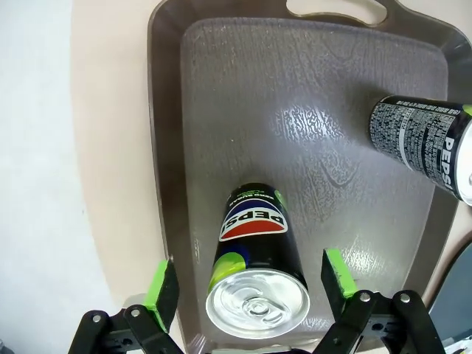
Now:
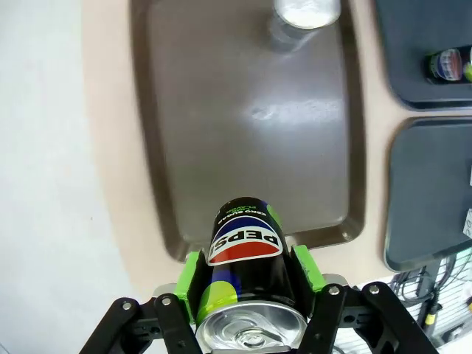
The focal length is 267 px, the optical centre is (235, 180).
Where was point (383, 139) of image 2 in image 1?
[447, 254]
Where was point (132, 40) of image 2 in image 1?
[159, 96]
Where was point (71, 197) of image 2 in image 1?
[66, 270]
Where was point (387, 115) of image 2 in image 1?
[460, 230]
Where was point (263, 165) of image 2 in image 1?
[319, 283]
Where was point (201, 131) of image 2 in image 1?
hidden
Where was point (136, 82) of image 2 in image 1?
[161, 170]
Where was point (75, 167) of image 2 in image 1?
[70, 243]
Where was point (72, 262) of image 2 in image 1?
[68, 324]
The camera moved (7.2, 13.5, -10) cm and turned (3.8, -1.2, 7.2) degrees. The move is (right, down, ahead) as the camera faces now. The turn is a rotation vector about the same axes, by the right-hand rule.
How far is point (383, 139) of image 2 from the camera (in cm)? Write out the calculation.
Same point in image 1: (447, 254)
Lens distortion: too large to triangulate
Estimated depth ~ 34.2 cm
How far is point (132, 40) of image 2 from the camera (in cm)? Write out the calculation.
Same point in image 1: (159, 96)
Lens distortion: too large to triangulate
Estimated depth ~ 28.7 cm
